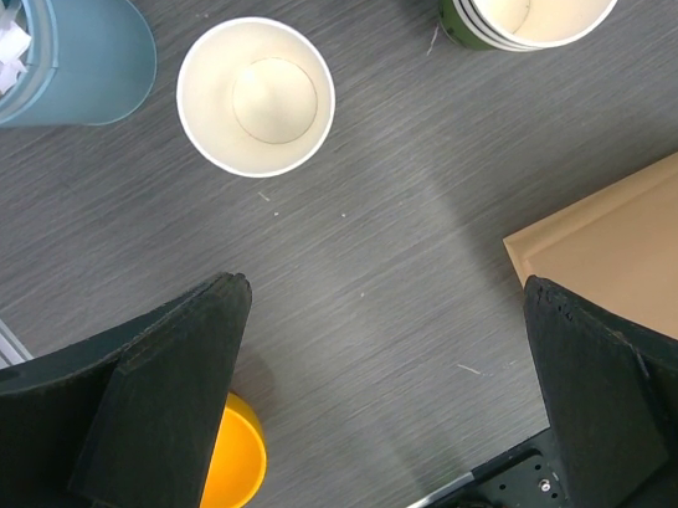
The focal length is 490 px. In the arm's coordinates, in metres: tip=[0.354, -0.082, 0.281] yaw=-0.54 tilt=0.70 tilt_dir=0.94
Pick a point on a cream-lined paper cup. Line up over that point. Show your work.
Cream-lined paper cup: pixel (257, 92)
Going straight down, the gripper lands at: (362, 187)
Gap right in the picture ~ -0.076 m
Gap up in the picture ~ 0.073 m
Picture right, in the arm's axes = (cos(yaw), sin(yaw)) = (cos(-0.54), sin(-0.54)) = (0.858, -0.514)
Picture up, in the arm's axes = (-sin(yaw), cos(yaw)) = (0.514, 0.858)
Move = gap right * picture right + gap up * picture up = -0.076 * (0.858, -0.514) + 0.073 * (0.514, 0.858) = (-0.028, 0.102) m
New position = tip + move = (0.354, -0.082) + (-0.028, 0.102) = (0.326, 0.020) m
Length of the move = sqrt((-0.028)**2 + 0.102**2) = 0.106 m
Lined up to begin with (within 0.02 m)? 0.106 >= 0.02, so no
